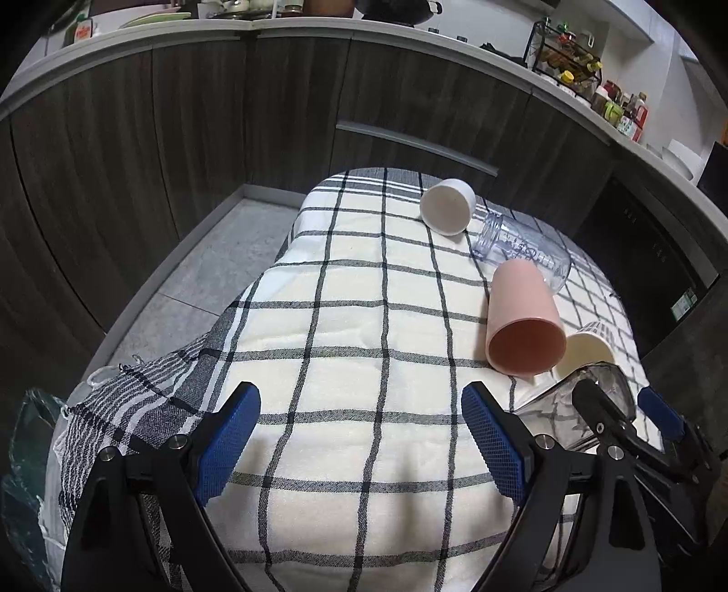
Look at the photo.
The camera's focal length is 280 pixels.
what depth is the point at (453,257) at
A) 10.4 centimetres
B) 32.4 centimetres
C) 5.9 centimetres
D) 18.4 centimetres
B
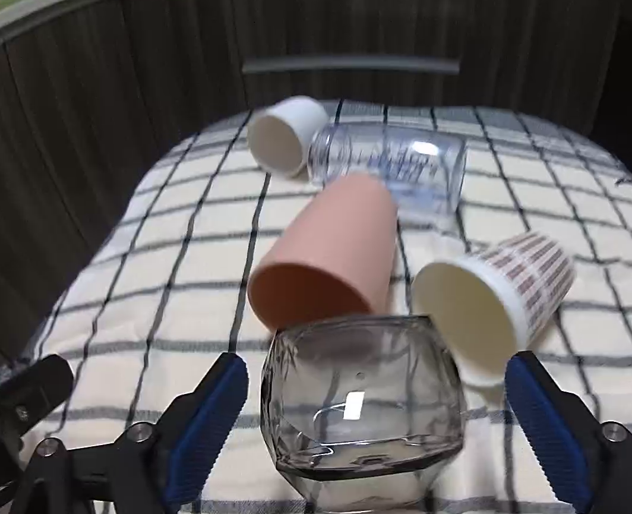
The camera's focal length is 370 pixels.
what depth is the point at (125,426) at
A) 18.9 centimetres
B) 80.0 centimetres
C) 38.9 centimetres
A
